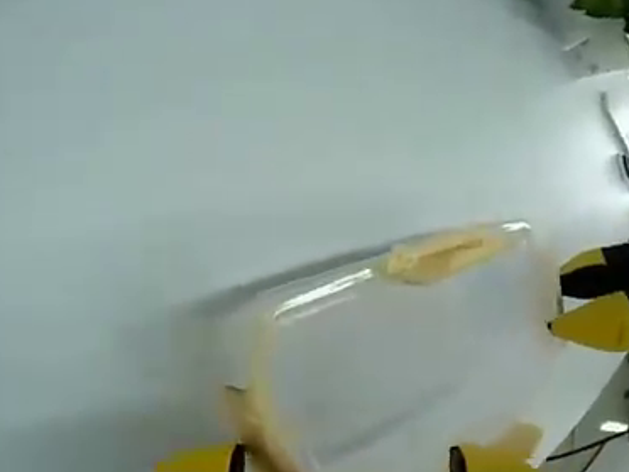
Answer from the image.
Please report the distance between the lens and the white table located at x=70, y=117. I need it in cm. 15
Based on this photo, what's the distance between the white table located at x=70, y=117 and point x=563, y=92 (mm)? 543
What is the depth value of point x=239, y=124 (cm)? 19
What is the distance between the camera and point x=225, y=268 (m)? 0.18
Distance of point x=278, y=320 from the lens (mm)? 184
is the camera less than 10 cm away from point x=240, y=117 no
